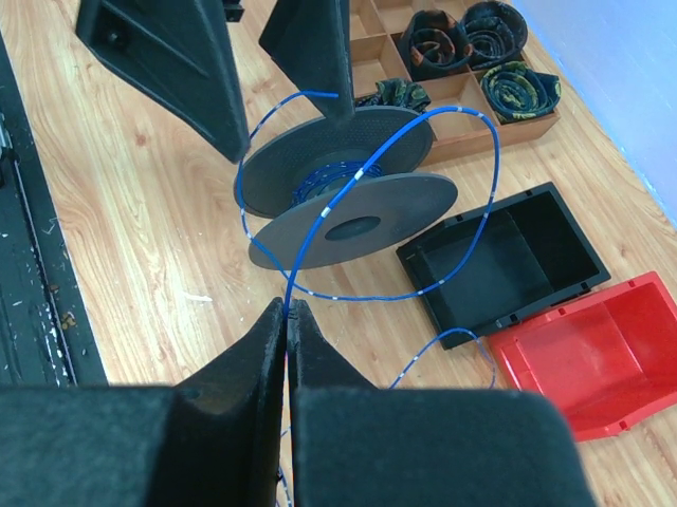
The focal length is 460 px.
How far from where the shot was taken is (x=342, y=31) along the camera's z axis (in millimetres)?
244

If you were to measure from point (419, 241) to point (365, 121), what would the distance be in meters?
0.180

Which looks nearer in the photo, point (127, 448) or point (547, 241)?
point (127, 448)

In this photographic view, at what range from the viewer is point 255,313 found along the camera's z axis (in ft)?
1.603

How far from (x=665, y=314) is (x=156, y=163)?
58.1 cm

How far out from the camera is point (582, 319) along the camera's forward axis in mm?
550

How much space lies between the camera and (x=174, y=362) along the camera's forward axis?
1.501 ft

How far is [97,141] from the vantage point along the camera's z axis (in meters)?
0.524

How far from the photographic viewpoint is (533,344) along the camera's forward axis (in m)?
0.528

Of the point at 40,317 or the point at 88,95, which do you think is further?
the point at 88,95

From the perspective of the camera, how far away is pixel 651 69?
575 millimetres

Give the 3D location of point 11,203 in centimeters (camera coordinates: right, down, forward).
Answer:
(-36.5, -5.6, 48.1)

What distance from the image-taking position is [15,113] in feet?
1.708

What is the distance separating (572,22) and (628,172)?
8.67 inches

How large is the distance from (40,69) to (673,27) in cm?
75.7

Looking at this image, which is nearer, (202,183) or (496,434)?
(496,434)

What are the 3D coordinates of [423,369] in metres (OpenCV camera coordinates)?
(0.092, 0.125, 0.500)

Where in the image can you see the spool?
(351, 211)
